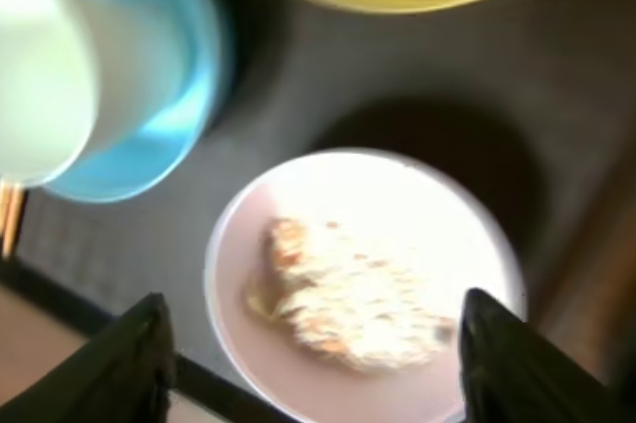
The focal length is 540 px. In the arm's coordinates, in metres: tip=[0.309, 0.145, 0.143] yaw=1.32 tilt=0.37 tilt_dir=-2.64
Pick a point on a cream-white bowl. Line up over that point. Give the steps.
Cream-white bowl: pixel (451, 218)
Where the gripper would land: (388, 179)
Gap right in the image ≈ 0.026 m
Gap up in the image ≈ -0.016 m
Image right, in the arm's axes = (cos(yaw), sin(yaw)) = (cos(1.32), sin(1.32)) = (0.248, 0.969)
Image up, in the arm's axes = (-sin(yaw), cos(yaw)) = (-0.969, 0.248)
Move = gap right × image right + gap up × image up = 0.026 × (0.248, 0.969) + (-0.016) × (-0.969, 0.248) = (0.022, 0.021) m
Target = tip + move = (0.309, 0.145) + (0.022, 0.021) = (0.331, 0.166) m
Distance to move = √(0.022² + 0.021²) = 0.030 m
Lined up before the move (within 0.02 m)? 0.030 ≥ 0.02, so no
